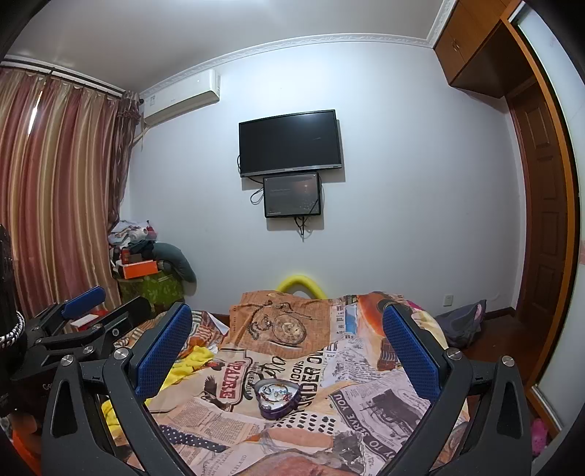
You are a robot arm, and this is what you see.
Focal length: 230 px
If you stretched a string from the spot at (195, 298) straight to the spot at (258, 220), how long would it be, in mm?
Approximately 932 mm.
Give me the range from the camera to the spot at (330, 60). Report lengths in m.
1.382 m, roughly.
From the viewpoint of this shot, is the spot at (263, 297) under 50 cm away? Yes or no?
No
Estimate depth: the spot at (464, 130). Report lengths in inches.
Its depth is about 47.9 in.
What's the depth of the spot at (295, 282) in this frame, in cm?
Its depth is about 163.6 cm.
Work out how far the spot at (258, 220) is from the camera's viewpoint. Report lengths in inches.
I'd estimate 65.9 in.
